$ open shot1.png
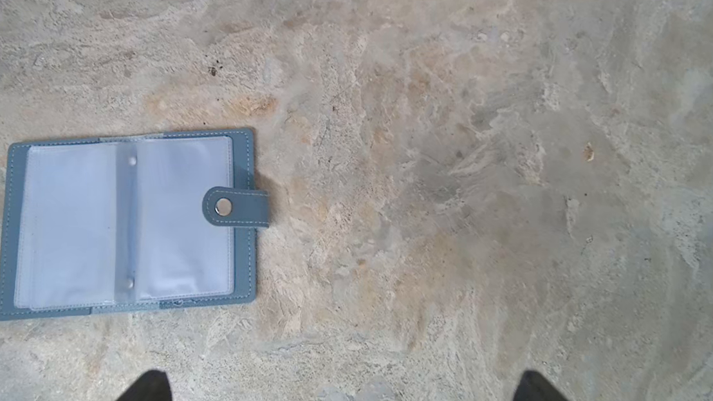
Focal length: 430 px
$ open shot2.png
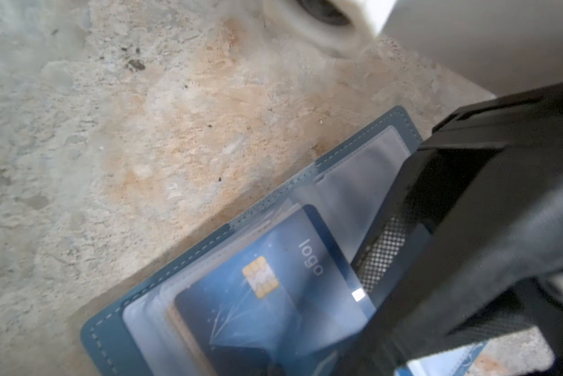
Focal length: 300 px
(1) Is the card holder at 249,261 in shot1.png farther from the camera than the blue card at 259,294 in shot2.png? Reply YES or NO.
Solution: YES
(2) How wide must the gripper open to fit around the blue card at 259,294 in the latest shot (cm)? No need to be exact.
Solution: 5 cm
